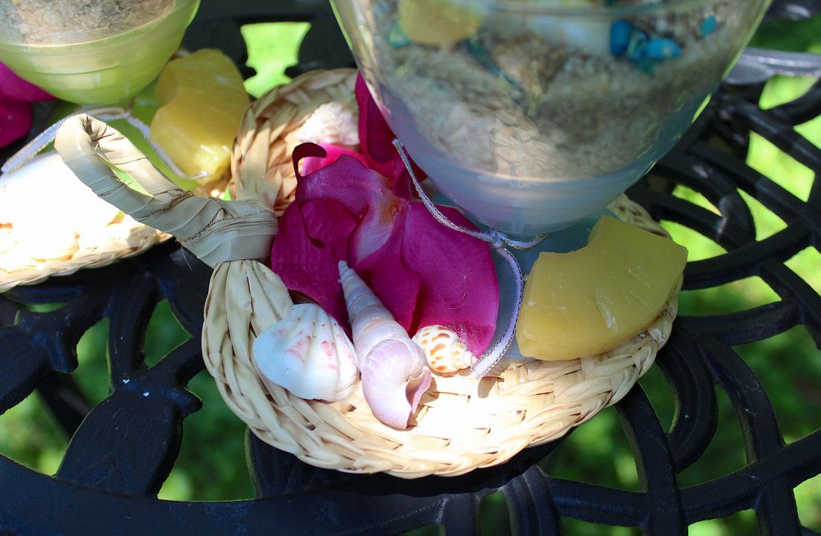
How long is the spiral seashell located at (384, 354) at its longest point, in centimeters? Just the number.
5.3
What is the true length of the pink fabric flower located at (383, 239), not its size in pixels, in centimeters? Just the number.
8.8
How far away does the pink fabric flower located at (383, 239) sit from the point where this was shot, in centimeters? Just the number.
31.3
